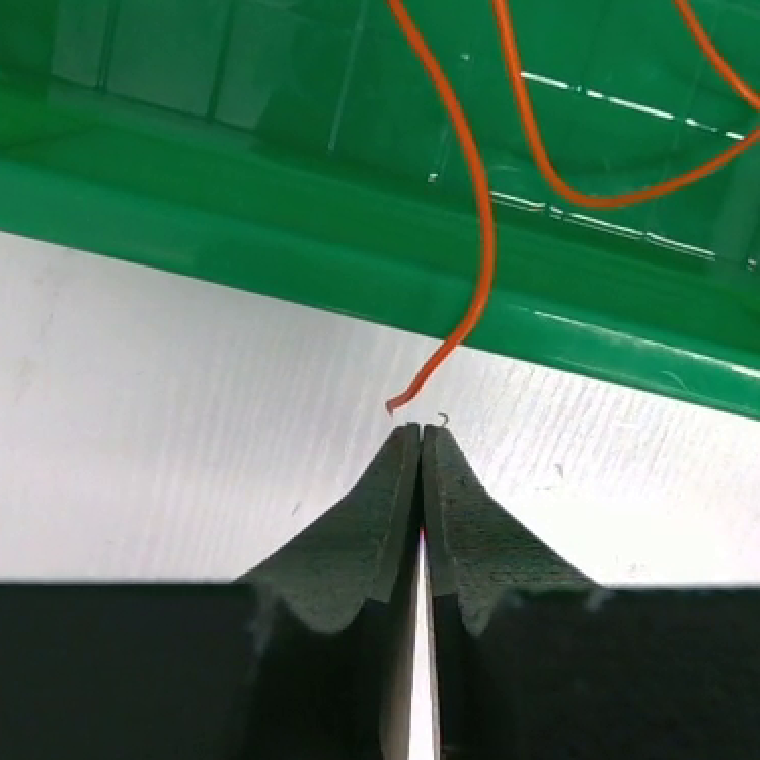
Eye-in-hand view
Forward distance along the approach axis, fingertips to the green tray @ (136, 57)? Answer: ~8.1 cm
Determine the left-right offset of the green tray @ (136, 57) from the fingertips. Answer: left: 6.4 cm
